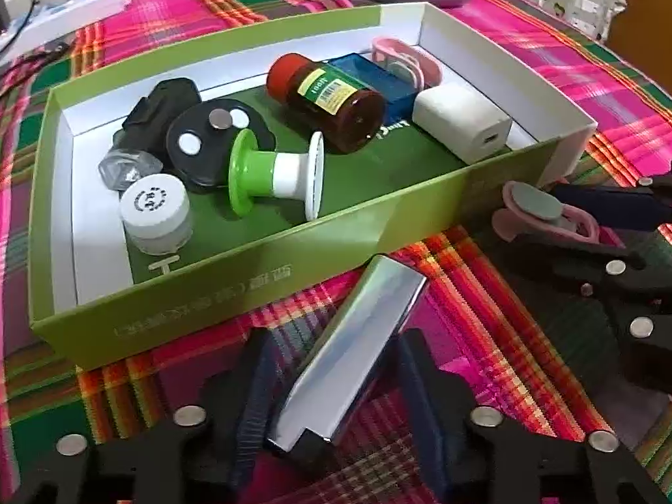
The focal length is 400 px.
Query: Ignore everything else; how wide is the silver bar @ (339,368)?
Result: 2 centimetres
Query: What's the depth to the power strip @ (100,0)?
Result: 30 centimetres
